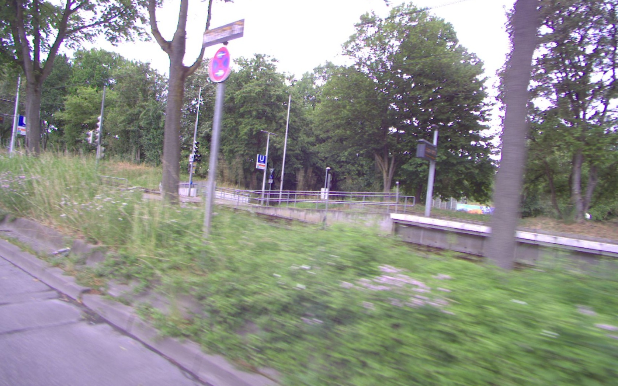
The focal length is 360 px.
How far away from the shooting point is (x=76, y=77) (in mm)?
47155

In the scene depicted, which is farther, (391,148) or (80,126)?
(80,126)

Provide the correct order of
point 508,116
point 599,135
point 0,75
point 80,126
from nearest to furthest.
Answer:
1. point 508,116
2. point 0,75
3. point 599,135
4. point 80,126

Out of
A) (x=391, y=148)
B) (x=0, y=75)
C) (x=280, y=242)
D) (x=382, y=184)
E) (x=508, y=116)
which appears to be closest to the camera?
(x=508, y=116)

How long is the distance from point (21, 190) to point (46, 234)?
2276 millimetres

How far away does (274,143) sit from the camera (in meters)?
28.8

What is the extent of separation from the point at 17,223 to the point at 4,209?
72 centimetres

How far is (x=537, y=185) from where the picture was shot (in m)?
22.6

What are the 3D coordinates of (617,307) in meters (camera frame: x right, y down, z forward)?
(2.61, 0.93, 3.05)

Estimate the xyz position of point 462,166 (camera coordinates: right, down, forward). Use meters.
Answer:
(8.40, -1.42, 19.81)

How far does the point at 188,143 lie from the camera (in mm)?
33973

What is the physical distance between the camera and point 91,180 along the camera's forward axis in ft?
26.9

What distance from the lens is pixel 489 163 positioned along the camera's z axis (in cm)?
2077

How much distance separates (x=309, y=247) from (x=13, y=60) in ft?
39.9

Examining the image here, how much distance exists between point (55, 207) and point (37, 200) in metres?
1.16

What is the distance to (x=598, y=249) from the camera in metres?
11.5

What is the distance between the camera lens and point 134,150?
3667cm

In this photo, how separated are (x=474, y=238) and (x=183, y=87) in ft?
39.6

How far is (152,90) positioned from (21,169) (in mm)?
30615

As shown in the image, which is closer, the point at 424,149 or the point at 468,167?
the point at 424,149

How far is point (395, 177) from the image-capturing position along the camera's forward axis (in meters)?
22.9

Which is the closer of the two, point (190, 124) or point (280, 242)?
point (280, 242)

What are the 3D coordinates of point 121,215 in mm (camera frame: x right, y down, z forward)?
(-2677, 309, 5230)
